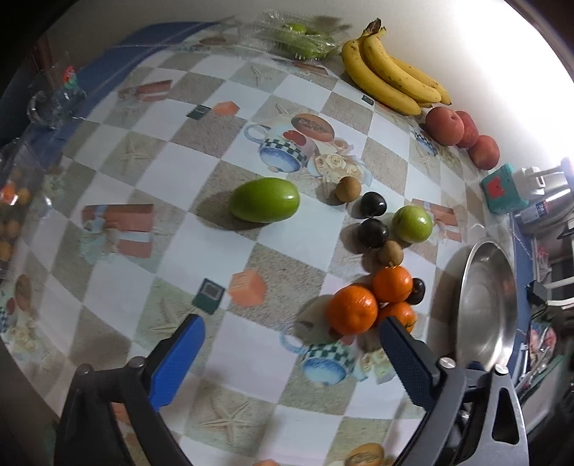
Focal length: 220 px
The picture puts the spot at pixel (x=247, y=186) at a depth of sixteen centimetres.
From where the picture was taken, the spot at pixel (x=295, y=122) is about twenty-two centimetres away.
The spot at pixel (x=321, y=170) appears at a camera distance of twenty-one centimetres.
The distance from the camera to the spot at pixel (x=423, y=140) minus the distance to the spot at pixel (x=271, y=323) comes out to eleven centimetres.
